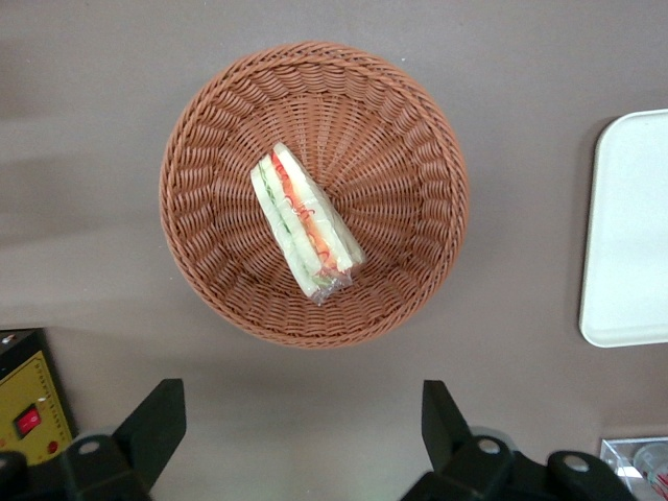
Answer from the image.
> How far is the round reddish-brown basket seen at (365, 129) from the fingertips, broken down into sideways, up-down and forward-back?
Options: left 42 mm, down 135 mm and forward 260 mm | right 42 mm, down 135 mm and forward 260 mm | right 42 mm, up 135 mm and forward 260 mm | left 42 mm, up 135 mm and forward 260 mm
right 42 mm, up 135 mm and forward 260 mm
